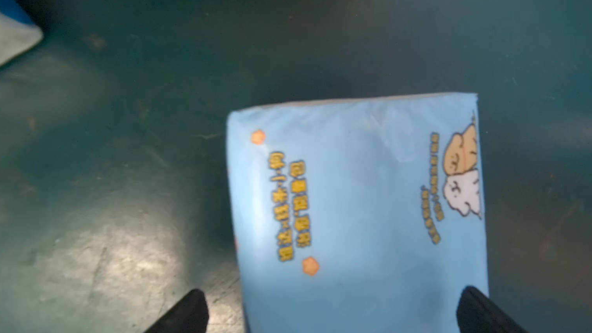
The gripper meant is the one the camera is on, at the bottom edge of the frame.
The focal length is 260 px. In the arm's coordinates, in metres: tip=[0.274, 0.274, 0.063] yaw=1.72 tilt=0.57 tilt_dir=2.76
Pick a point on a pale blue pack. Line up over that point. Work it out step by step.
Pale blue pack: at (357, 220)
Going straight down, the gripper lands at: (326, 310)
Gap right in the picture ≈ 0.006 m
Gap up in the picture ≈ 0.032 m
Picture right, in the arm's axes = (cos(yaw), sin(yaw)) = (cos(1.72), sin(1.72)) = (-0.149, 0.989)
Picture up, in the arm's axes = (-sin(yaw), cos(yaw)) = (-0.989, -0.149)
Move = gap right × picture right + gap up × picture up = 0.006 × (-0.149, 0.989) + 0.032 × (-0.989, -0.149) = (-0.033, 0.001) m
Target = tip + move = (0.274, 0.274) + (-0.033, 0.001) = (0.241, 0.275) m
Length of the move = √((-0.033)² + 0.001²) = 0.033 m
Lined up already (within 0.02 m)? 0.033 ≥ 0.02, so no
